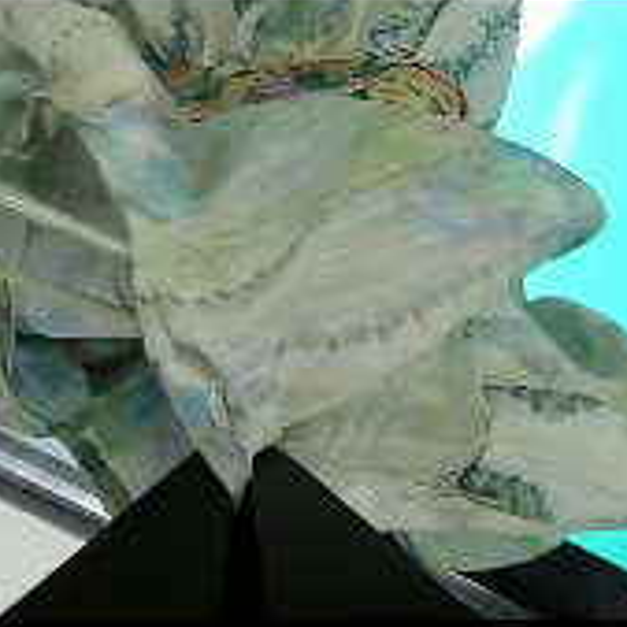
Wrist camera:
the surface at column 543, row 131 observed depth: 39 cm
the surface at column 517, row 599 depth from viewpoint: 43 cm
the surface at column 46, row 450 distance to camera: 43 cm
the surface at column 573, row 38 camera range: 38 cm
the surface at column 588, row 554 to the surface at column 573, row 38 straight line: 24 cm
